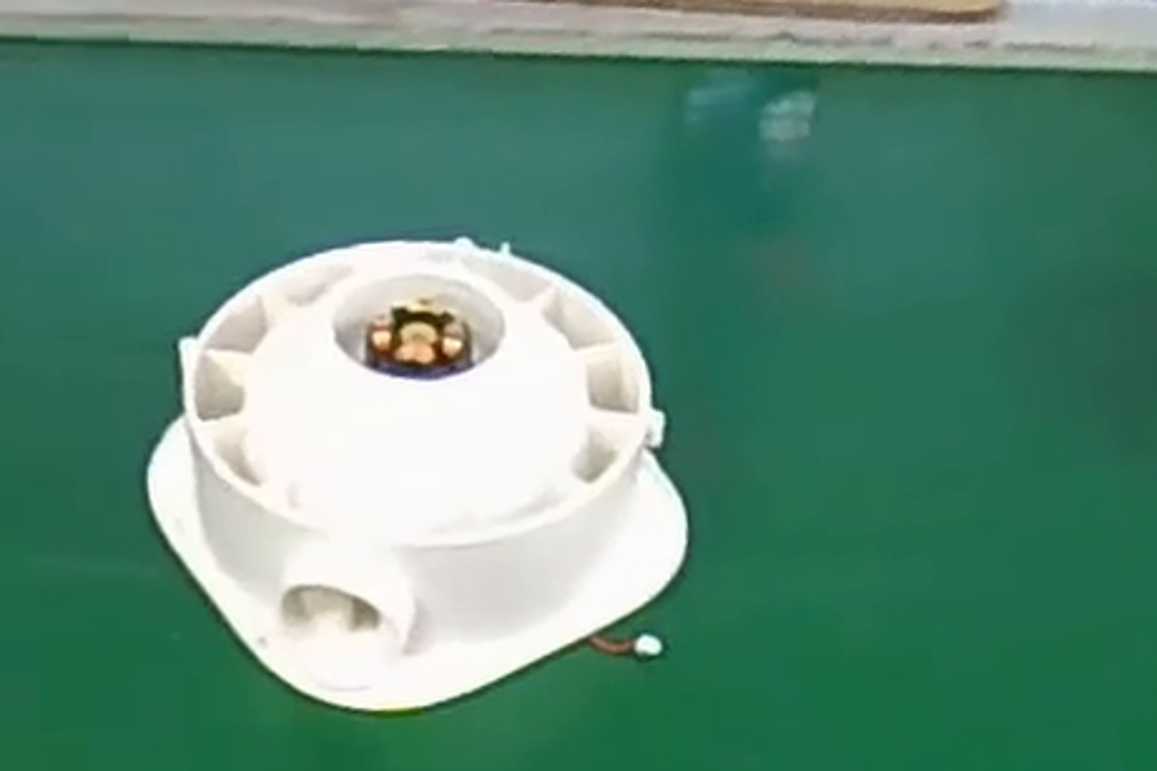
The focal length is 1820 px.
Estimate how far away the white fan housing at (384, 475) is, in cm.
51.4
